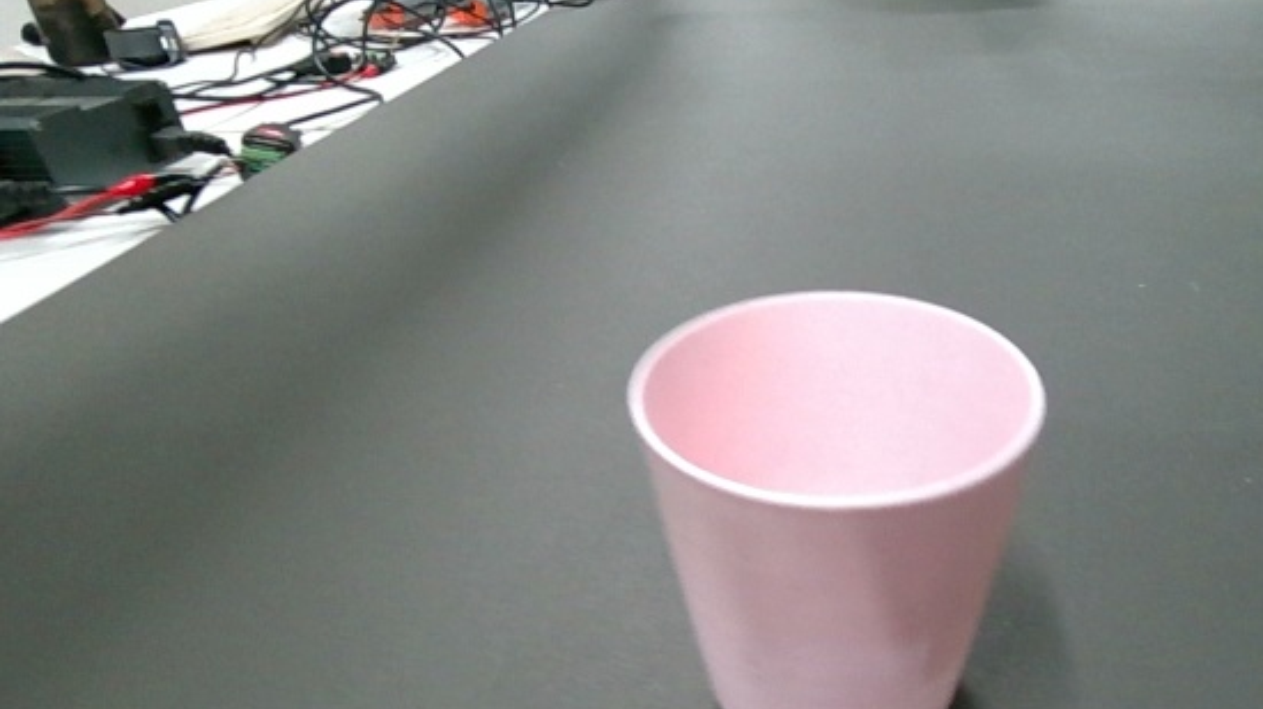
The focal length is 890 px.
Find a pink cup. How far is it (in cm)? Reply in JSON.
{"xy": [839, 439], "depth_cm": 20.6}
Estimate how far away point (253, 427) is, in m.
0.321
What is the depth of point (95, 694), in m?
0.219
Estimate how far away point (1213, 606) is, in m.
0.225
